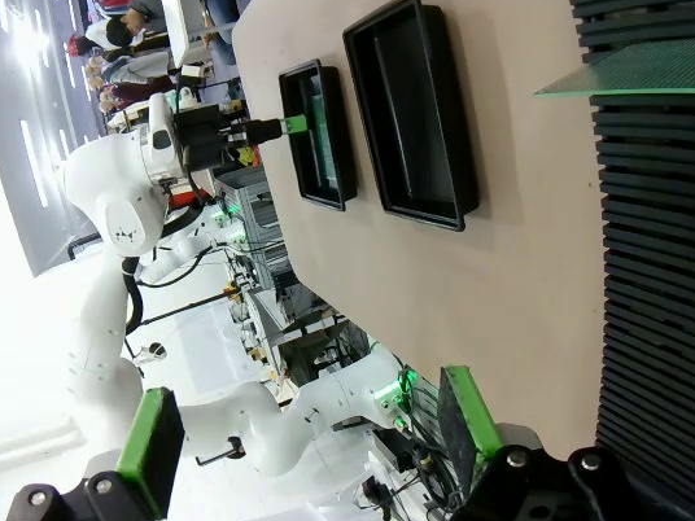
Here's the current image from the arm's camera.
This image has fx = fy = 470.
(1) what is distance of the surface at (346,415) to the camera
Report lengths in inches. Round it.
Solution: around 40 in
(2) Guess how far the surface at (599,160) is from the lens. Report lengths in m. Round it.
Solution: around 0.23 m
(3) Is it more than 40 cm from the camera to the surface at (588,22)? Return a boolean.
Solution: false
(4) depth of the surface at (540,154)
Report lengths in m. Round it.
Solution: around 0.30 m
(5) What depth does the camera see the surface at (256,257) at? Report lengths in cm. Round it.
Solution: around 259 cm
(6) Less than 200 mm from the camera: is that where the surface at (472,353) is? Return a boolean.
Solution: false
